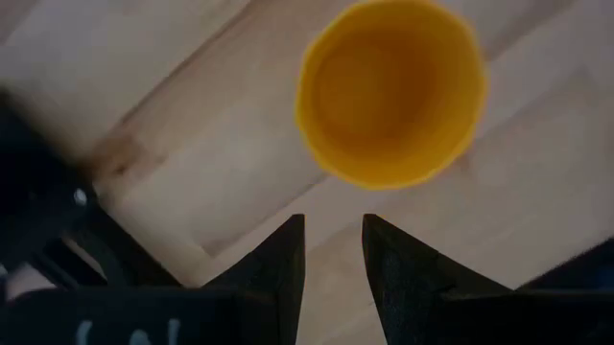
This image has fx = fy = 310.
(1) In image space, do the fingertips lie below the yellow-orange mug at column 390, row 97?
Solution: Yes.
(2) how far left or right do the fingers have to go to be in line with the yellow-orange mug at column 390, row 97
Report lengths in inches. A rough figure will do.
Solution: I'd say 2 in right.
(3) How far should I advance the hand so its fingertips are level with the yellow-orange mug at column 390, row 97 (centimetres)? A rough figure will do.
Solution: 14 cm ahead.
